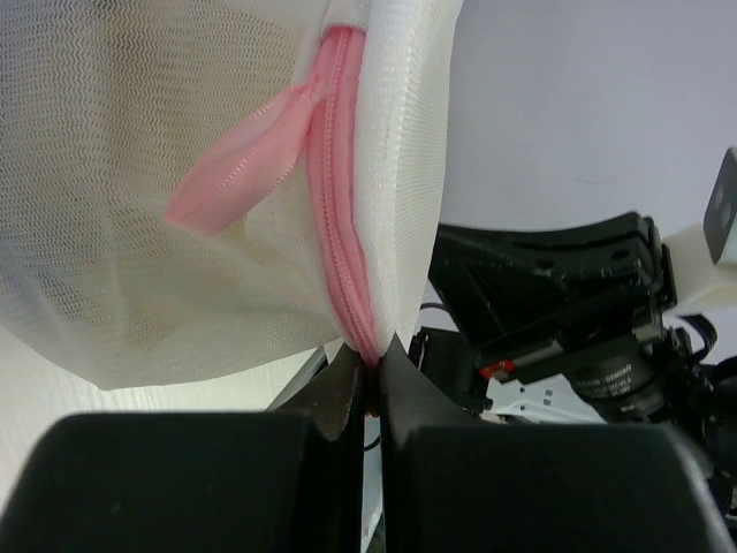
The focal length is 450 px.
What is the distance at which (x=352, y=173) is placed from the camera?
0.340ft

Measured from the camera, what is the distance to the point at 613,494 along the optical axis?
0.100ft

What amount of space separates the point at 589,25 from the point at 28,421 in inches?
26.52

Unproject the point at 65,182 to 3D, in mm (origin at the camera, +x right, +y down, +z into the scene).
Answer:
(-99, -31, 143)

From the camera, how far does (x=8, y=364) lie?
0.516 ft

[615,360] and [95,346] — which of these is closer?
[95,346]

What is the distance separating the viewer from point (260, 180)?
0.363 ft

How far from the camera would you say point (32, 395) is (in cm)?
16.8

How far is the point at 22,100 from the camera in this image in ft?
0.44

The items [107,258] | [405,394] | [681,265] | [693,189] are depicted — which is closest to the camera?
[405,394]

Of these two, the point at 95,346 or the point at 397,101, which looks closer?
the point at 397,101

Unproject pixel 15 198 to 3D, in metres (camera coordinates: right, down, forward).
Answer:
(-0.111, -0.025, 0.138)

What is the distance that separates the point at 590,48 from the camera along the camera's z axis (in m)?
0.57

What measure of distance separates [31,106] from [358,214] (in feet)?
0.36

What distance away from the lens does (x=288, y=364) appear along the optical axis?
14.85 inches

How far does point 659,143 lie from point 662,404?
0.49m

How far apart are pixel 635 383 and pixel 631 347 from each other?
3.5cm

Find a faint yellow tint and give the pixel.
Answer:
(230, 248)
